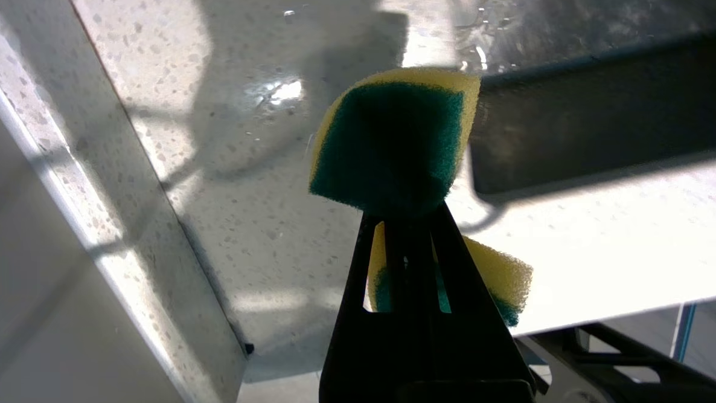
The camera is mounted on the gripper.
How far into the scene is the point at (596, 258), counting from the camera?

That's 22.5 cm.

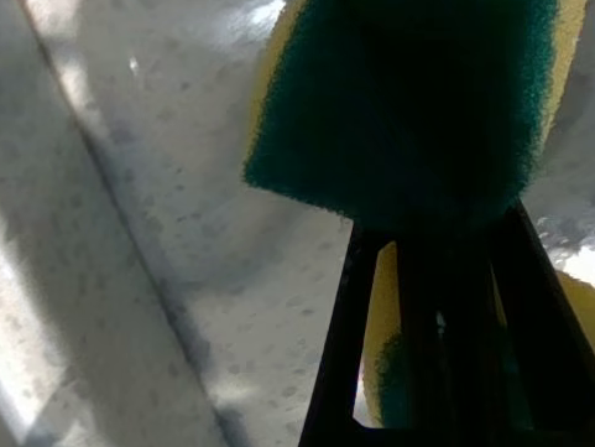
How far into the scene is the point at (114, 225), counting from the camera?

That's 18.8 cm.

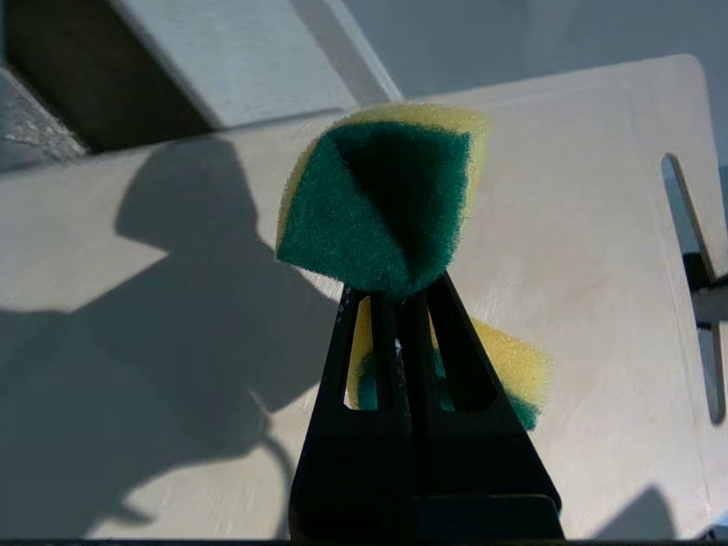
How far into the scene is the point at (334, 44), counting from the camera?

That's 50.1 cm.

